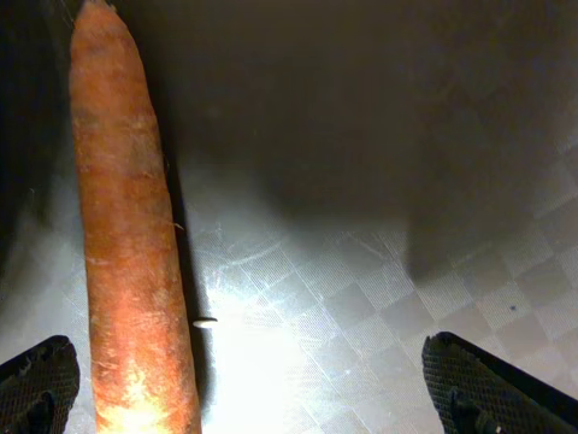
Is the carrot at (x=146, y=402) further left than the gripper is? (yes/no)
Yes.
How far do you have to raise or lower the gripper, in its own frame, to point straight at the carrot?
Down: 0.5 in.
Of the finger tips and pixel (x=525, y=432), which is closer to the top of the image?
The finger tips.
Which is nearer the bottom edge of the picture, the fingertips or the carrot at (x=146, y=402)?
The carrot at (x=146, y=402).
